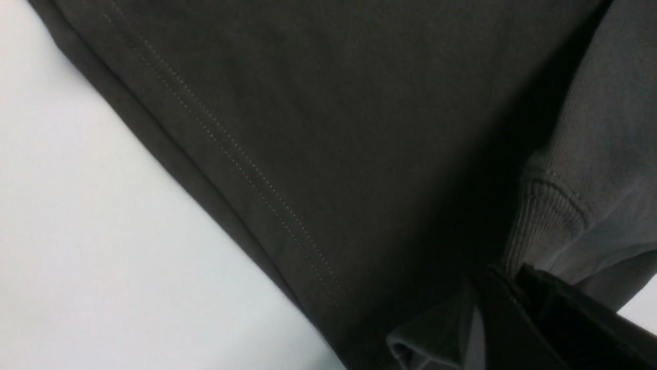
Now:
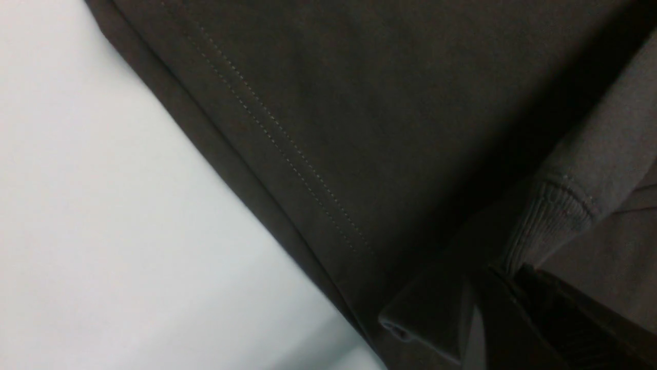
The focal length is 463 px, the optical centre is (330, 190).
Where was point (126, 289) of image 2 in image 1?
[82, 277]
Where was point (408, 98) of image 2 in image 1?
[329, 94]
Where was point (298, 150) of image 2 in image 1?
[235, 143]
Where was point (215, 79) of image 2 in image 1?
[159, 84]
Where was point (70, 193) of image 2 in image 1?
[30, 191]
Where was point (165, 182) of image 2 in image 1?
[116, 177]
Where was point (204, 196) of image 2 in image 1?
[152, 188]
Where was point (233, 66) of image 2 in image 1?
[174, 72]
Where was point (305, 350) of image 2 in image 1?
[250, 326]
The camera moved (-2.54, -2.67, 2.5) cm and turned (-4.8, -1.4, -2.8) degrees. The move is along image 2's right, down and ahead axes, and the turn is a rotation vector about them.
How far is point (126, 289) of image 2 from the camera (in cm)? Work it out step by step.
Same point in image 1: (82, 277)
Lens distortion: small
Corrected for the turn = (82, 277) rotated by (4.8, 1.4, 2.8) degrees = (96, 225)
Disparity in y = 225 - 289 = -64 px
Pixels from centre = 225 - 190 = 35 px
Depth = (focal length * move down - pixels from centre * move ahead) / disparity = (463 * (-2.67) - 35 * 2.5) / (-64) = (-1236.21 - 87.5) / (-64) = -1323.71 / (-64) = 20.7 cm
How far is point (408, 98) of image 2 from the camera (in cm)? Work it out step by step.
Same point in image 1: (329, 94)
Lens distortion: small
Corrected for the turn = (329, 94) rotated by (4.8, 1.4, 2.8) degrees = (346, 53)
Disparity in x = 346 - 408 = -62 px
Pixels from centre = 346 - 330 = 16 px
Depth = (focal length * move right - pixels from centre * move ahead) / disparity = (463 * (-2.54) - 16 * 2.5) / (-62) = (-1176.02 - 40) / (-62) = -1216.02 / (-62) = 19.6 cm
